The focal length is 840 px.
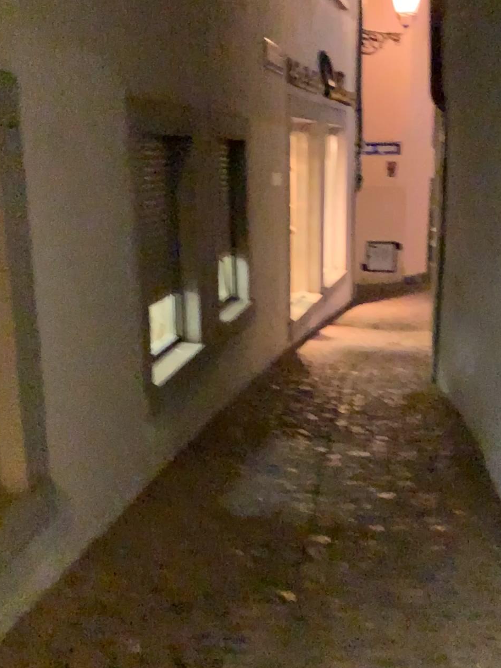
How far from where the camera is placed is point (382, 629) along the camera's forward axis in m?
2.72

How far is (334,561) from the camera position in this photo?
10.6ft

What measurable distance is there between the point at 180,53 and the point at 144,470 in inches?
80.3

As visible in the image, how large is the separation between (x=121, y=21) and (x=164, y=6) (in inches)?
23.0

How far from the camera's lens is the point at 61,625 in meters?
2.73

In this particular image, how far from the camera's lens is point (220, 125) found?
4.98 meters

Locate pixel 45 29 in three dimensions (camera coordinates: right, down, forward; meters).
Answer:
(-0.65, -0.97, 2.74)

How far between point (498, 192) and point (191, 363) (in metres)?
1.88

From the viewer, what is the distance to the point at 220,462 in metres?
4.46

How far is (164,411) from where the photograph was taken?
13.4 feet

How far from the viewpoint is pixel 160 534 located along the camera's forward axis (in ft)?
11.4

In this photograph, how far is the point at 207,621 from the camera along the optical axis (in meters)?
2.79

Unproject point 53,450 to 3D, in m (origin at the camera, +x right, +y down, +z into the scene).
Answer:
(-0.67, 0.40, 2.88)

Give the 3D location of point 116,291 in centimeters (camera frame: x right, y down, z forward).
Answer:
(-54, -17, 343)

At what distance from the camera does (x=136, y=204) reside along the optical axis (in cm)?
366
